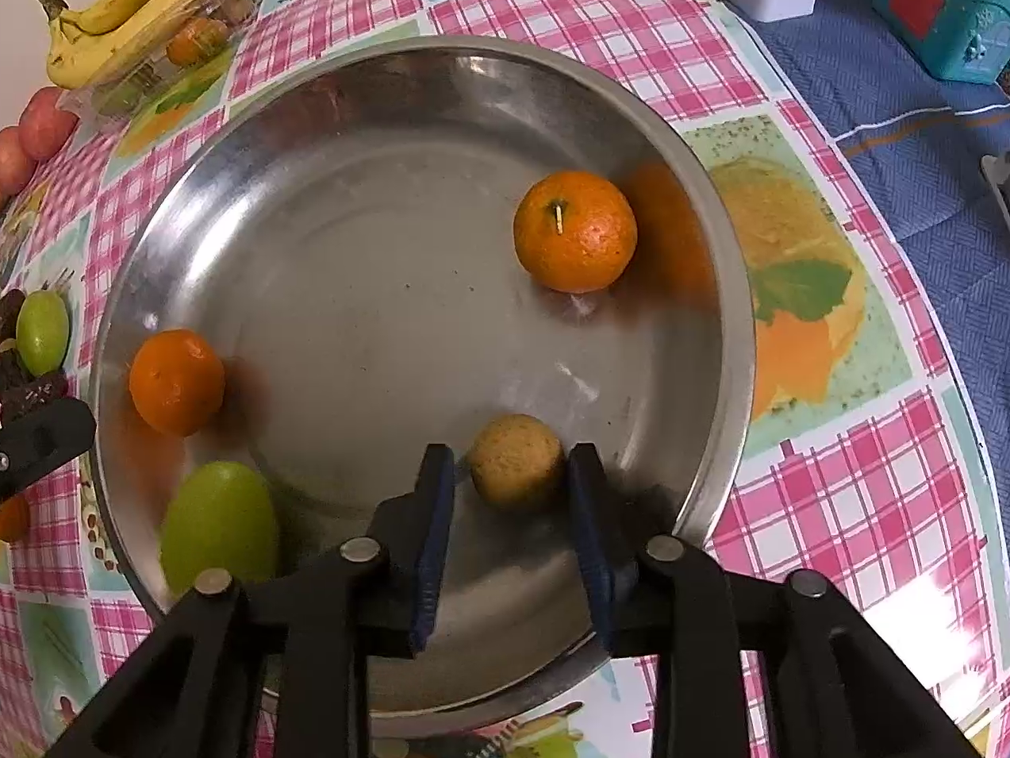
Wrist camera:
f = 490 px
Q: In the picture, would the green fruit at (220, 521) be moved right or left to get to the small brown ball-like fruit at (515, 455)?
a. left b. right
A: b
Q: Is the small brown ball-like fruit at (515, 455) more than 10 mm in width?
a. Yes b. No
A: a
